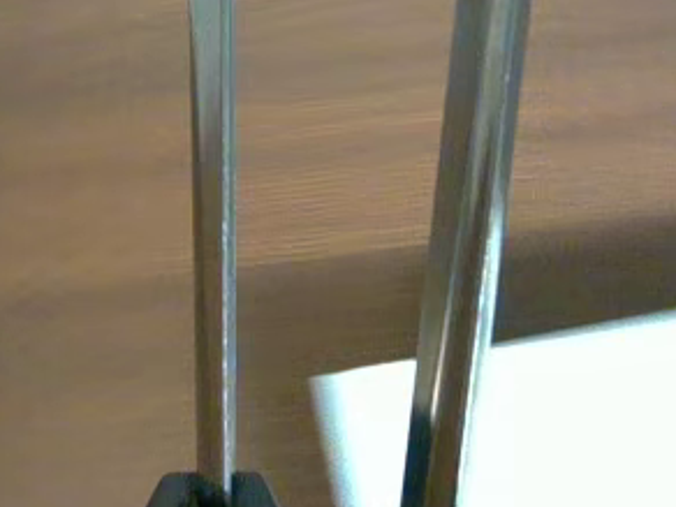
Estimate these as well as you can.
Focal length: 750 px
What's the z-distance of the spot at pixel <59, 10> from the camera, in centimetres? 31.7 centimetres
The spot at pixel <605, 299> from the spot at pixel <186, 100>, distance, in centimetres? 18.0 centimetres
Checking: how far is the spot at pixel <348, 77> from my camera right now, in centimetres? 31.5 centimetres
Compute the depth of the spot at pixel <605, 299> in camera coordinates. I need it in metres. 0.294 metres
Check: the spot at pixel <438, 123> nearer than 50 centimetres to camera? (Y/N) Y
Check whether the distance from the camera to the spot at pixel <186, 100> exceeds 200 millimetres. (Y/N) Y
